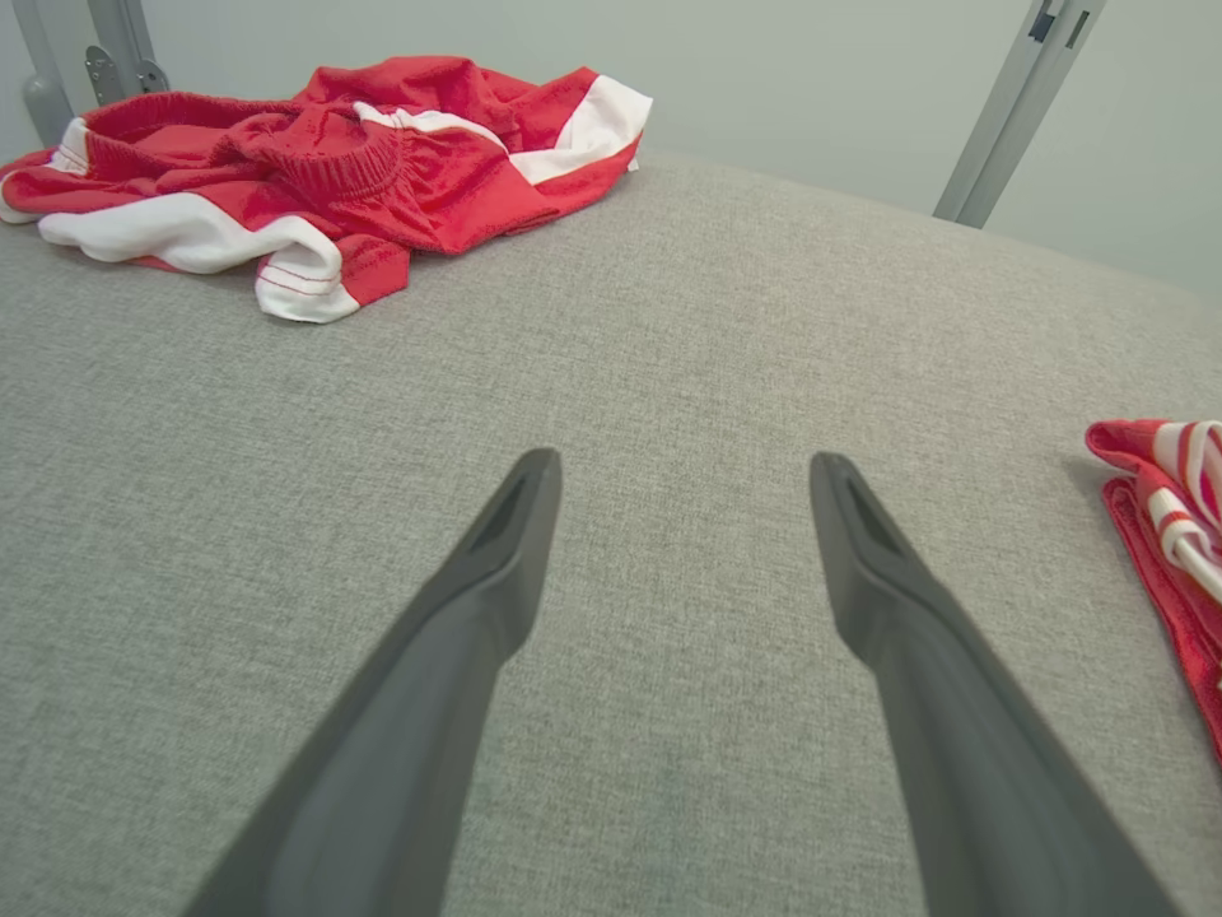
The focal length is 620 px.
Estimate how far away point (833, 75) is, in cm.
66.8
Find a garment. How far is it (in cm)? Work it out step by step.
Pixel: (425, 154)
Edge pixels: (45, 236), (635, 148)
Size in the image = √((635 - 45)² + (236 - 148)²) = 597 px
Real size ≈ 26.5 cm
Distance = focal length × real size / size in the image = 620 × 26.5 / 597 = 27.5 cm
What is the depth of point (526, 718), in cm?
15.5
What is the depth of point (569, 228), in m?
0.307
